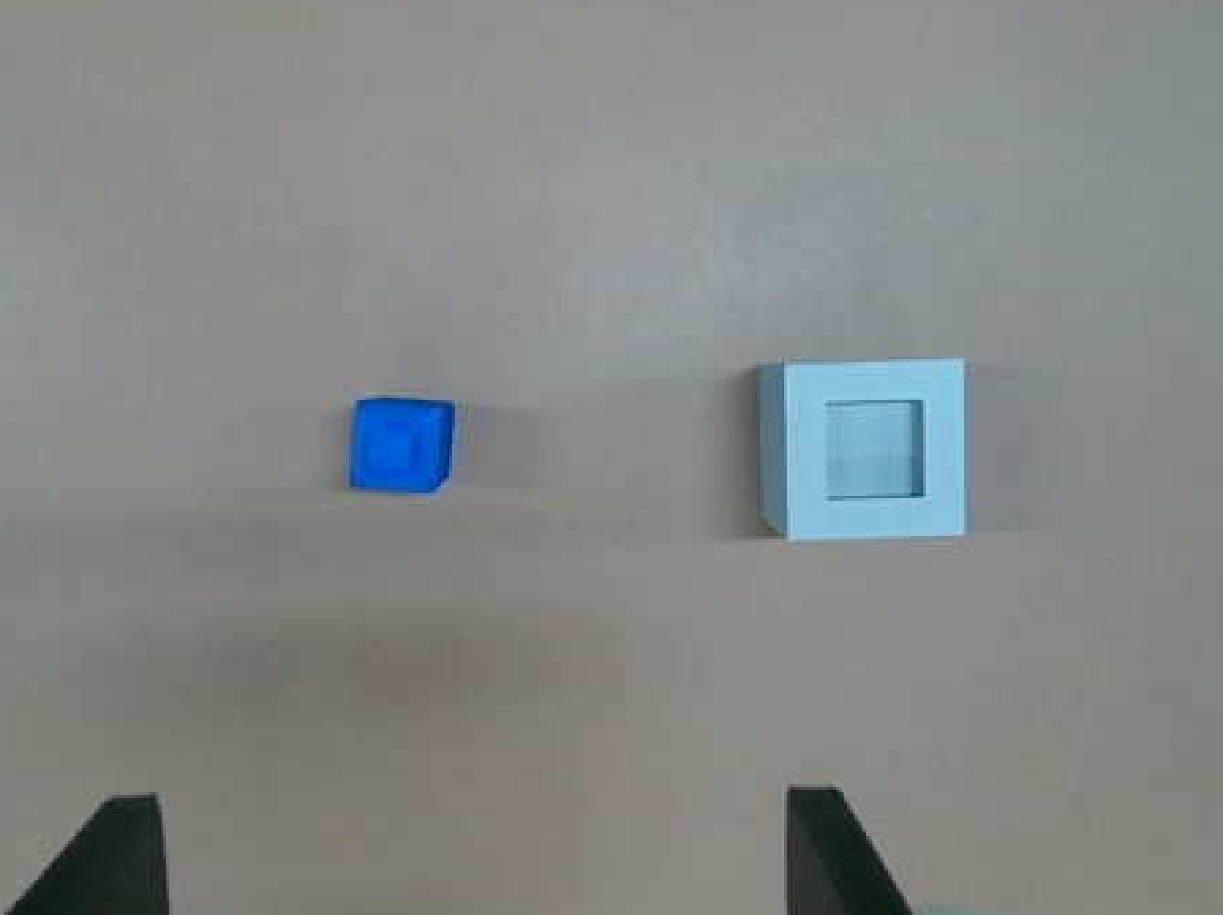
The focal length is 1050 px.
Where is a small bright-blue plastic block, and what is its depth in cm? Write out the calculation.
Location: (404, 437)
Endpoints: (351, 441), (451, 449)
Apparent span = √((451 - 351)² + (449 - 441)²) = 100 px
Physical span ≈ 5.2 cm
Depth = focal length × physical span / apparent span = 1050 × 5.2 / 100 = 54.6 cm
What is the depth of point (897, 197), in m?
0.592
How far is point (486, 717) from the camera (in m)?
0.622
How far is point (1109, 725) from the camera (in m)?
0.613
